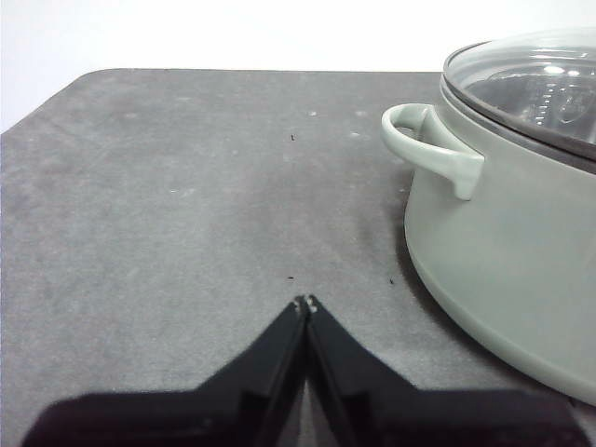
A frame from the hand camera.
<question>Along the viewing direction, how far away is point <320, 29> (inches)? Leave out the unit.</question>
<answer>28.0</answer>
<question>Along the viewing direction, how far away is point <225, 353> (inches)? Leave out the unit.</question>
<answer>10.0</answer>
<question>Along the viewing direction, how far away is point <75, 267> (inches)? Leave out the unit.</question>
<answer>12.3</answer>
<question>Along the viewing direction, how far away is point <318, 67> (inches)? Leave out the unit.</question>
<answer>29.3</answer>
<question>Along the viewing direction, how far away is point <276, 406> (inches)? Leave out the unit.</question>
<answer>3.2</answer>
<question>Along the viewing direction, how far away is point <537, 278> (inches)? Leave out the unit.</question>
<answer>7.7</answer>
